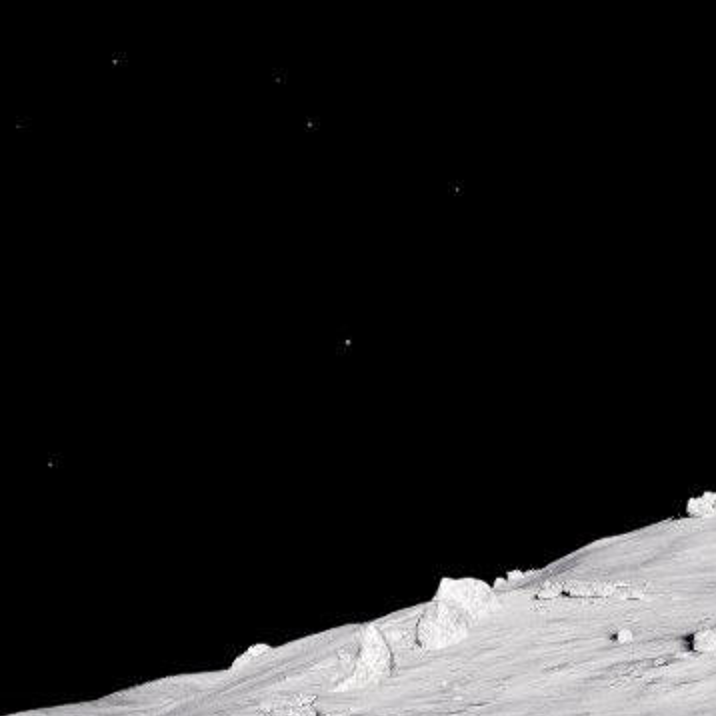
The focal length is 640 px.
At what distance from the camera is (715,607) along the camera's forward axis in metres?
25.4

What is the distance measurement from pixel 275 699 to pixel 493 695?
9005 mm

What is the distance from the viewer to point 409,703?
2237 centimetres

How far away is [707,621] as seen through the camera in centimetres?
2364

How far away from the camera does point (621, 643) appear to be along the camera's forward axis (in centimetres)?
2283

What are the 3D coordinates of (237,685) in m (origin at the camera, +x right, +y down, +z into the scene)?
(-13.26, 36.51, 67.70)

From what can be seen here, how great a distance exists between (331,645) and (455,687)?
46259 mm

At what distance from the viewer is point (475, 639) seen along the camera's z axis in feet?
91.9

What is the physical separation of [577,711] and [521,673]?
5.40 metres

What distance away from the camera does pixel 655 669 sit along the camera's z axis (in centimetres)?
1940

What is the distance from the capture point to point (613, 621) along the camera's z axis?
26.0 meters

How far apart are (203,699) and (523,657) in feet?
194

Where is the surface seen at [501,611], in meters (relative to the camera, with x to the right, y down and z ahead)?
(7.49, 13.46, 31.12)

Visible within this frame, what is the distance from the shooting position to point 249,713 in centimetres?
2516

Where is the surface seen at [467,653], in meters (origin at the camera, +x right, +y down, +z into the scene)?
(4.88, 13.42, 26.55)

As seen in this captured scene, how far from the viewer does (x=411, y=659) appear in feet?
90.7

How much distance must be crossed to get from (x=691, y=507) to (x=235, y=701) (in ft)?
211
